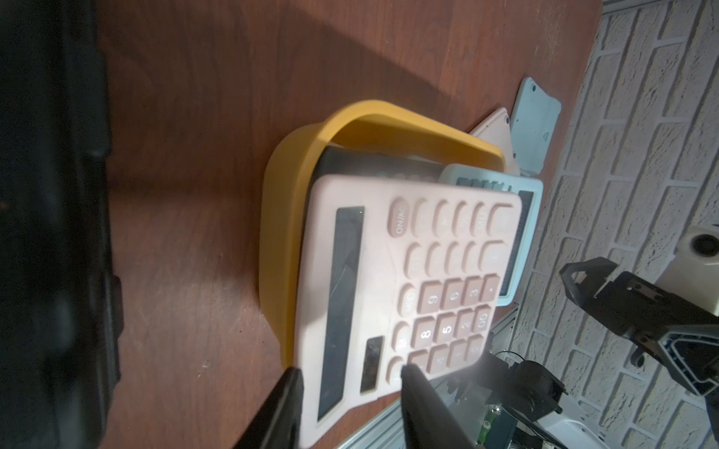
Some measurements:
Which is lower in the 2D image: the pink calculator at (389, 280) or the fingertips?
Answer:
the fingertips
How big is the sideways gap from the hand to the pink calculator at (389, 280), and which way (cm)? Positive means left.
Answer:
-1.7
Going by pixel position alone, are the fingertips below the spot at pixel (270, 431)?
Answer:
no
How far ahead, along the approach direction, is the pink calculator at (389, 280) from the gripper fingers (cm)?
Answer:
3.6
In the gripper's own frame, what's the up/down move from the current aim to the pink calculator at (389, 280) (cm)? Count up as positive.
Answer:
1.4
